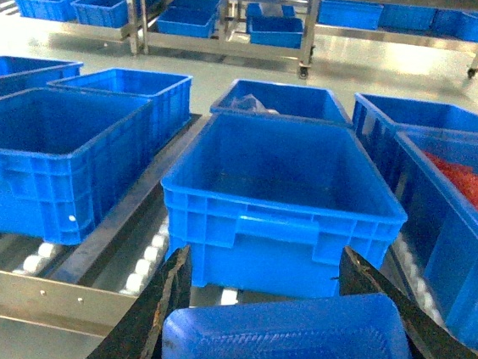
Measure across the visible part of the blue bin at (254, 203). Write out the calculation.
Actual size ~ 30.6 cm
Edges: (165, 195), (405, 219)
Size in the image = sqrt((405 - 165)**2 + (219 - 195)**2) = 241 px
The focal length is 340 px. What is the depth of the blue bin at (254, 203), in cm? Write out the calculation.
Depth = focal length * actual size / size in the image = 340 * 30.6 / 241 = 43.2 cm
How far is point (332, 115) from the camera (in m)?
1.008
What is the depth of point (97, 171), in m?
0.598
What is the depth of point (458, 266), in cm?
48.0
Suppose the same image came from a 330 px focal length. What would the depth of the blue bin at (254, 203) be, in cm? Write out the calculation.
Depth = focal length * actual size / size in the image = 330 * 30.6 / 241 = 41.9 cm
